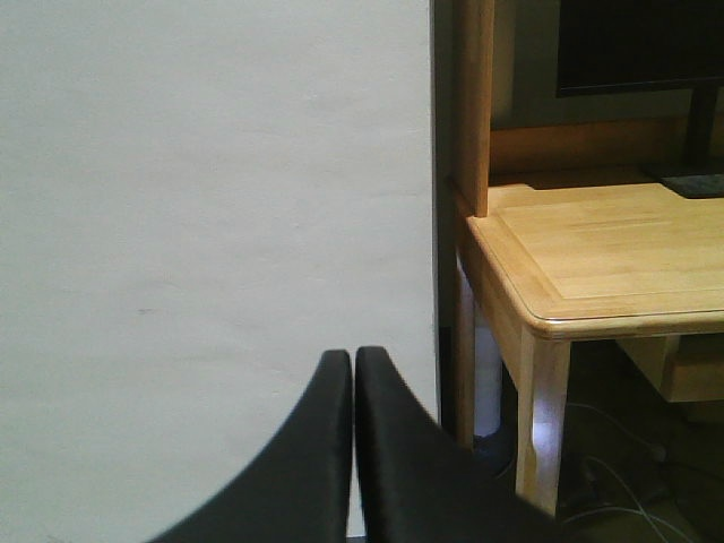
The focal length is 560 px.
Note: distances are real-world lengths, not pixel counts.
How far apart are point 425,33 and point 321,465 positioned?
0.720m

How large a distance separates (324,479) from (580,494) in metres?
1.351

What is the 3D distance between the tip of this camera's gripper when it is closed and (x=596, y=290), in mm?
533

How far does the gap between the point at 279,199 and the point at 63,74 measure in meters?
0.320

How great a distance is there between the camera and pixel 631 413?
1434 mm

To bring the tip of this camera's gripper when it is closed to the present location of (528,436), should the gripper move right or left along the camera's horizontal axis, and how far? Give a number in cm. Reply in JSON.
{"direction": "right", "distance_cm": 19.2}

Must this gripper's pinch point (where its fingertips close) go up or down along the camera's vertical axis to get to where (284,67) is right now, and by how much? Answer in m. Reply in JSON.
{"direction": "up", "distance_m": 0.266}

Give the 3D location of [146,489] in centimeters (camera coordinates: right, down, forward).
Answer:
(-36.4, 43.1, 101.1)

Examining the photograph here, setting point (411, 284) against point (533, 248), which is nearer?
point (533, 248)

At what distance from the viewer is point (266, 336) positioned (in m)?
0.885

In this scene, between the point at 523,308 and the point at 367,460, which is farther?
the point at 523,308

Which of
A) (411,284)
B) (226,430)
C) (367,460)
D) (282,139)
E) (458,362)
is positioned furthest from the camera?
(458,362)

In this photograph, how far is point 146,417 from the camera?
94.4 cm

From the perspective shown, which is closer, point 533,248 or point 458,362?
point 533,248

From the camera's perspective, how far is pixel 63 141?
76.8 cm

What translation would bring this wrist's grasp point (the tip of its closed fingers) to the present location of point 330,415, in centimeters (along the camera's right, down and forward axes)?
(-0.3, -0.4, -3.1)

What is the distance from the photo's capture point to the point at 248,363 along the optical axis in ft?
2.963

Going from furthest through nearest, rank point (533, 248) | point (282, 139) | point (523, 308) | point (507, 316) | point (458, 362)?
point (458, 362) > point (282, 139) > point (533, 248) > point (507, 316) > point (523, 308)

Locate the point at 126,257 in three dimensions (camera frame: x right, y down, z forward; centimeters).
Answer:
(-33.1, 1.4, 83.2)

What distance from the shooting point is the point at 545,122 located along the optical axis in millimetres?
1016

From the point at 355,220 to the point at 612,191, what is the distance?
39.9 centimetres

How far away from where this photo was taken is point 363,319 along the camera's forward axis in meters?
0.874

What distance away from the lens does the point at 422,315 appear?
871 millimetres

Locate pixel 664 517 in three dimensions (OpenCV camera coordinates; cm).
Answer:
(64.5, 55.5, 116.6)

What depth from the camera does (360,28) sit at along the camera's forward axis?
0.720 meters

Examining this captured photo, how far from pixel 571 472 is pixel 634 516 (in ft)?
0.464
